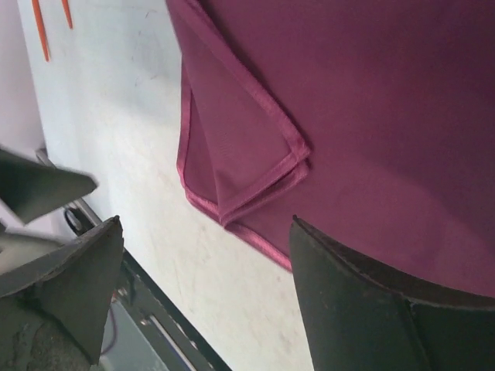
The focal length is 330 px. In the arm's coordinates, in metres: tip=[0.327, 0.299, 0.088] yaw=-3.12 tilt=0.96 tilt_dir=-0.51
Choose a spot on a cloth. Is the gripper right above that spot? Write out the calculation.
Cloth: pixel (356, 129)
Spot straight below the gripper: (300, 181)
Gap right in the image ≈ 0.025 m
Gap up in the image ≈ 0.035 m
Image right, in the arm's axes = (cos(yaw), sin(yaw)) = (cos(-3.12), sin(-3.12)) = (-1.000, -0.022)
Image up, in the arm's axes = (-sin(yaw), cos(yaw)) = (0.022, -1.000)
Move = gap right * image right + gap up * image up = 0.025 * (-1.000, -0.022) + 0.035 * (0.022, -1.000) = (-0.024, -0.036) m
New position = tip + move = (0.327, 0.299) + (-0.024, -0.036) = (0.303, 0.263) m
Length of the move = sqrt((-0.024)^2 + (-0.036)^2) = 0.043 m
Lined up (within 0.02 m)? 0.043 >= 0.02, so no
